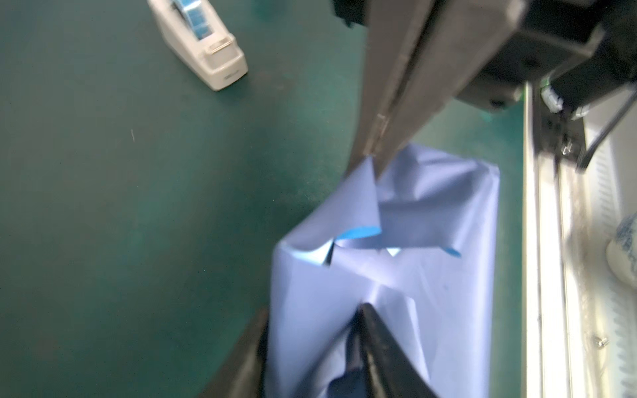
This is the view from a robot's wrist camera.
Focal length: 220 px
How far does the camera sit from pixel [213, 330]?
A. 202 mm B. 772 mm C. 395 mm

A

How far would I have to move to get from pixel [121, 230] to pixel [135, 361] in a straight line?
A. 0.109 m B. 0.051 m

A

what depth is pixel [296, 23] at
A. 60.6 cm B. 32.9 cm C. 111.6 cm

B

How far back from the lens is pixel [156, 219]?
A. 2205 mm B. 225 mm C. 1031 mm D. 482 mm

B

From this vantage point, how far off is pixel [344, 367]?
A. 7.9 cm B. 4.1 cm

A

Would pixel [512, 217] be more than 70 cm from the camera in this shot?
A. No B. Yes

A

